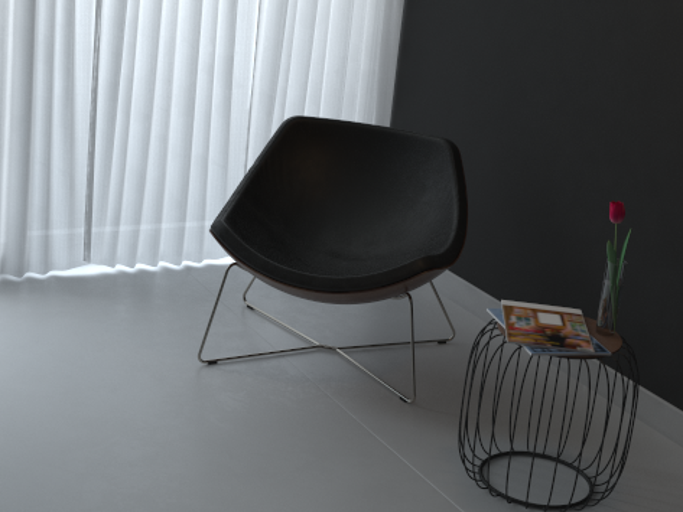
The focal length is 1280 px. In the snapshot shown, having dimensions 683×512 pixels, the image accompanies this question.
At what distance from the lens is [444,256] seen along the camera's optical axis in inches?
151

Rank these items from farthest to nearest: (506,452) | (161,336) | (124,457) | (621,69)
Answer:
(161,336)
(621,69)
(506,452)
(124,457)

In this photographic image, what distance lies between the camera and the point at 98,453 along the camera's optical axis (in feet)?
11.0

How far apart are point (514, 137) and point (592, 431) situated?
43.4 inches

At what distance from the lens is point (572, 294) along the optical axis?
164 inches

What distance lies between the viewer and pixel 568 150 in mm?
4140

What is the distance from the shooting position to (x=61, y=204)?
451 centimetres

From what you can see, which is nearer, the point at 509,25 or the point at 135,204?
the point at 509,25

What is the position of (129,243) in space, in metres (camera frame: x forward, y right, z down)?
(4.69, -0.78, -0.05)

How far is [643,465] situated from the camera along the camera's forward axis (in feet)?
11.9

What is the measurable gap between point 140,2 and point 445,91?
1162mm

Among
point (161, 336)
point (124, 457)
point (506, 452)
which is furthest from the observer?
point (161, 336)

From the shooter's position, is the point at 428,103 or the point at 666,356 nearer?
the point at 666,356

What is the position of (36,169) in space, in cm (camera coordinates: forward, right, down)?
(445, -107, -30)

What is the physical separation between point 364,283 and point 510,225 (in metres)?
0.91

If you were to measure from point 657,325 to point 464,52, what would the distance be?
1.32 m

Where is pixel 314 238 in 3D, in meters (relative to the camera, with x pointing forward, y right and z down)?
(4.22, -0.09, -0.06)

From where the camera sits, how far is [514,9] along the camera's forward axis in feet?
14.2

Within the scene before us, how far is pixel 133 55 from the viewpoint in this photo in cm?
445

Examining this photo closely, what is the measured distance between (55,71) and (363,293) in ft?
4.74

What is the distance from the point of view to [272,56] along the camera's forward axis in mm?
4712

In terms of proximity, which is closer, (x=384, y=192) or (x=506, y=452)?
(x=506, y=452)

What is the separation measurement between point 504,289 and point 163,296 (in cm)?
120
